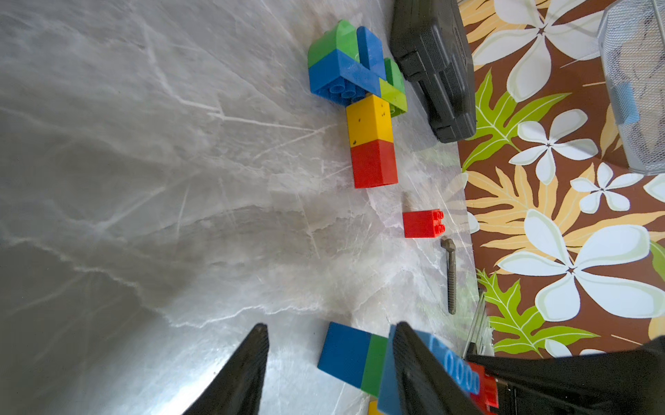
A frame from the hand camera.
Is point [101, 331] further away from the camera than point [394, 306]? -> No
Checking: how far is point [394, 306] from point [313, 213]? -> About 16.0 cm
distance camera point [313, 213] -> About 18.5 cm
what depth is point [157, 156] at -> About 11.0 cm
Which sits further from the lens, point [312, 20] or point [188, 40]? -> Point [312, 20]
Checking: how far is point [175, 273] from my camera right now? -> About 11.1 cm
